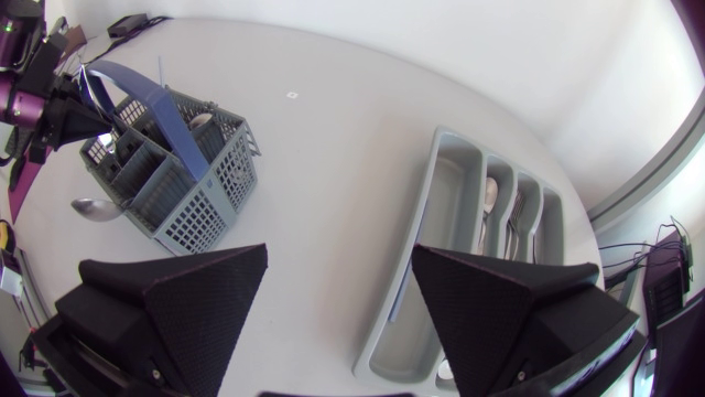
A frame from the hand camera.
**Question:** Depth reading at the spot at <208, 329>? No need to be exact. Answer in a sentence.
**Answer:** It's roughly 6 centimetres from the lens.

**Question:** Could you estimate how far the spot at <227, 172> is from the camera? No need to be exact. Tell me briefly.
**Answer:** Somewhere near 24 centimetres.

**Question:** i need the depth for the spot at <413, 289>
No need to be exact. Tell me briefly.
**Answer:** 29 centimetres from the camera.

